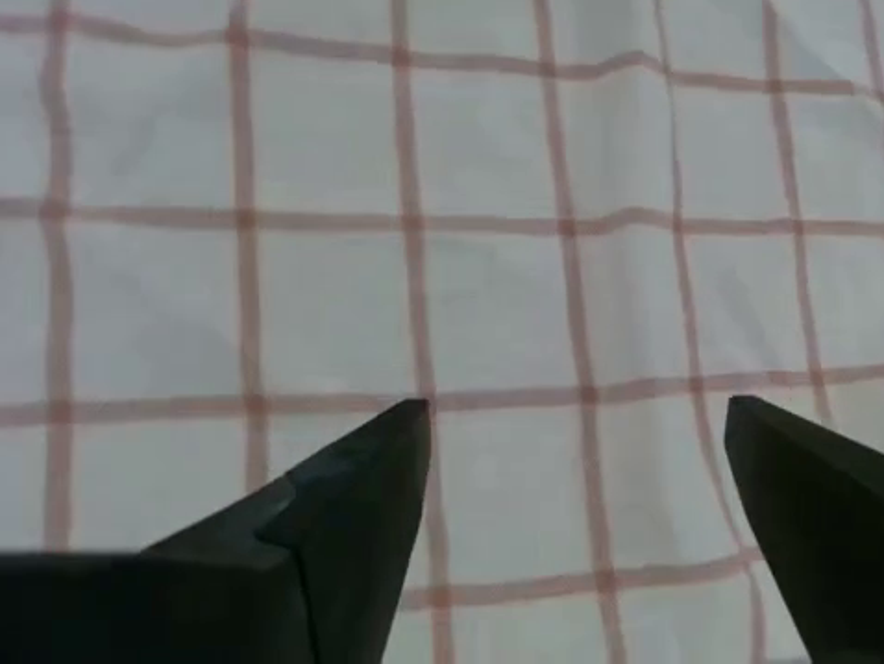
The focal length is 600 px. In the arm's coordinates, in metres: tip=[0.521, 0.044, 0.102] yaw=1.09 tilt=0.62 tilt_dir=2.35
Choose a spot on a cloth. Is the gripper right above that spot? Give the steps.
Cloth: at (585, 213)
Where the gripper would land: (493, 448)
Error right in the image: about 0.033 m
Error up in the image: about 0.087 m
Image right, in the arm's axes = (cos(yaw), sin(yaw)) = (cos(1.09), sin(1.09)) = (0.462, 0.887)
Image up, in the arm's axes = (-sin(yaw), cos(yaw)) = (-0.887, 0.462)
Move = error right * image right + error up * image up = 0.033 * (0.462, 0.887) + 0.087 * (-0.887, 0.462) = (-0.062, 0.069) m
Target = tip + move = (0.521, 0.044) + (-0.062, 0.069) = (0.459, 0.113) m
Length of the move = sqrt((-0.062)^2 + 0.069^2) = 0.093 m
Lined up (within 0.02 m)? 0.093 >= 0.02, so no
